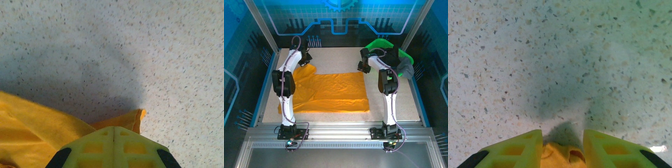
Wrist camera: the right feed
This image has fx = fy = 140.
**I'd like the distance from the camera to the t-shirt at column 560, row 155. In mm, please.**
100 mm or so.

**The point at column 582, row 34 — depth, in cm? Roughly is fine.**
Around 9 cm.

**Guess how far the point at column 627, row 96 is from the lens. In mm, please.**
About 90 mm from the camera.

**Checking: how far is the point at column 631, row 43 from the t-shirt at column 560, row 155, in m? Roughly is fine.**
They're about 0.09 m apart.

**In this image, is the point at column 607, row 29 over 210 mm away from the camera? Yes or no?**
No.

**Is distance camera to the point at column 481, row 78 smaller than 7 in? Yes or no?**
Yes.

